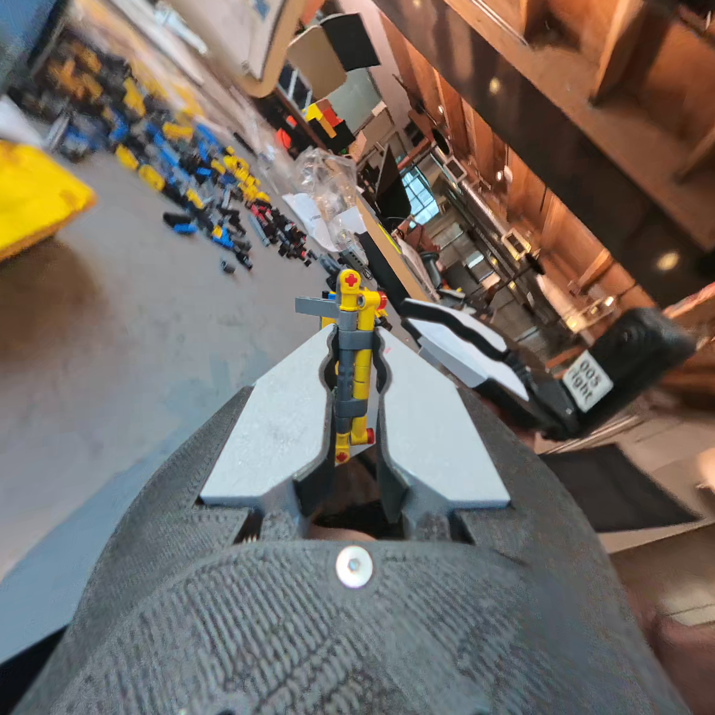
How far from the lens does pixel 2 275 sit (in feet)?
0.342

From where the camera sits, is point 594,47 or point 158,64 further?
point 594,47

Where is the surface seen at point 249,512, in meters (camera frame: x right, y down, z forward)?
(-0.022, 0.032, 0.062)

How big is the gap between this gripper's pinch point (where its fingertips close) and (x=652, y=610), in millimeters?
375

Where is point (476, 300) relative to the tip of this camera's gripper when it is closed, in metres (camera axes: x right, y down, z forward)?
(0.366, -0.159, 0.769)

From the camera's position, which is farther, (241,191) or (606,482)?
(606,482)

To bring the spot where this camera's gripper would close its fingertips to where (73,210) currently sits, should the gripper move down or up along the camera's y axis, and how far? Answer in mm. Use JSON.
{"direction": "up", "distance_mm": 36}

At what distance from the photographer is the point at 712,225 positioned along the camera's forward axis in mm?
2869

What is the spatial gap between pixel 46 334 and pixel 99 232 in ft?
0.238

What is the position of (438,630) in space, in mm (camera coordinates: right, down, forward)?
(12, 39, 43)

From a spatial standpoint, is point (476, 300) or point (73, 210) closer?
point (73, 210)

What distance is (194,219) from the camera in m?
0.225

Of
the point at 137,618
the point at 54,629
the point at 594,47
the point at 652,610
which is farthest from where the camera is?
the point at 594,47

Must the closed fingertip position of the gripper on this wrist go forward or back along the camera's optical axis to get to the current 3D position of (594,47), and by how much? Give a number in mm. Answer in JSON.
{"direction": "forward", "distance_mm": 2995}

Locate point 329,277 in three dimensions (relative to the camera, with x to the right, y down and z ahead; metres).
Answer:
(-0.040, -0.111, 0.419)

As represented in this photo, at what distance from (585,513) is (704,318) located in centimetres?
374.4

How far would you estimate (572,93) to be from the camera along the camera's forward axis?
329.1 centimetres

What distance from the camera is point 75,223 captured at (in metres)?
0.141

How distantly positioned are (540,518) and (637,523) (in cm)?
114.8

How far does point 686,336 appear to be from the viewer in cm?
18.4

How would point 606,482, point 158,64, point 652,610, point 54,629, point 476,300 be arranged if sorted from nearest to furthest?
point 54,629 → point 652,610 → point 158,64 → point 476,300 → point 606,482

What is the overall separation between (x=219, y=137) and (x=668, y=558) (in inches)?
219.60

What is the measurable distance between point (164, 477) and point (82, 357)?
0.248 feet

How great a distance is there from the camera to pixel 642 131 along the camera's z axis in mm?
3074

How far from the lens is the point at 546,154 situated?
3675mm

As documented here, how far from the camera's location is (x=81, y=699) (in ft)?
0.123

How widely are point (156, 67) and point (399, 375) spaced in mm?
503
